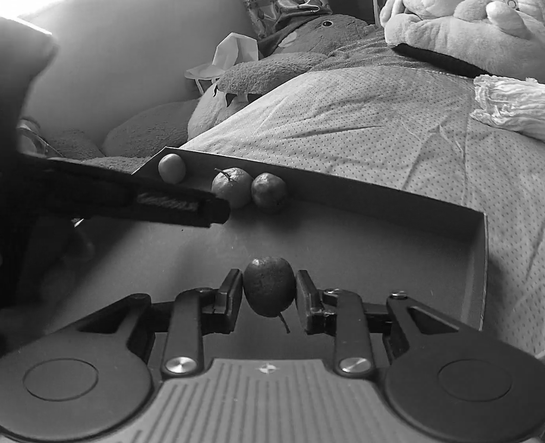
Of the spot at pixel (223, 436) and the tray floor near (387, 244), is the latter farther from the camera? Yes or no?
yes
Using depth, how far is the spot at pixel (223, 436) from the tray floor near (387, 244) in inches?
about 8.0 inches
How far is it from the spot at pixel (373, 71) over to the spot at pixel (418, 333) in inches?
about 18.1 inches
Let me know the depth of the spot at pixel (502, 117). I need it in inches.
about 10.7 inches
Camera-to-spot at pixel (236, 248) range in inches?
about 9.5 inches
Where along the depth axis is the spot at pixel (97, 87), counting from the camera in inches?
about 35.5 inches
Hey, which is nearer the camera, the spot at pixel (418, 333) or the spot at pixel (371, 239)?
the spot at pixel (418, 333)
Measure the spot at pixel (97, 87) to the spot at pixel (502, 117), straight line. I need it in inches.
about 47.7 inches
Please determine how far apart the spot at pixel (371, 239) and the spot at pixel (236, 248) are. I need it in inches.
about 4.3 inches
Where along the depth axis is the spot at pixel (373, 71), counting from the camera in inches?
about 16.4 inches
